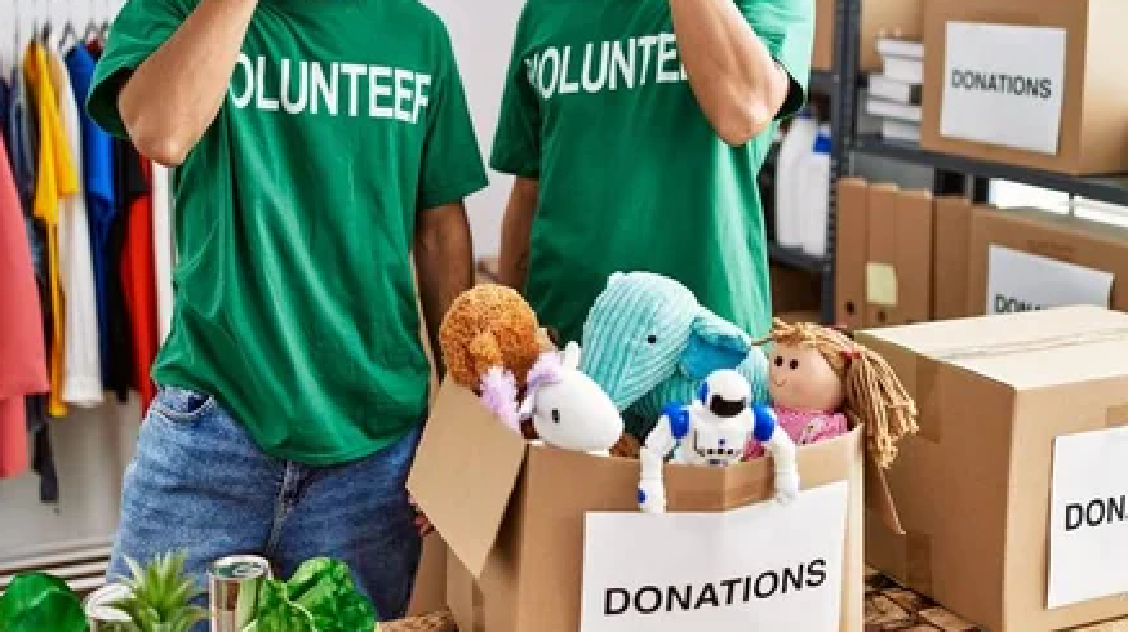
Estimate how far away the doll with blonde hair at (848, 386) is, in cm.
129.3
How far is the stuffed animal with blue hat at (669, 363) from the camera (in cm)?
129.7
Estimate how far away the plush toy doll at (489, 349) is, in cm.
129.6
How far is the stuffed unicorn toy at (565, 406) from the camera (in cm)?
117.3
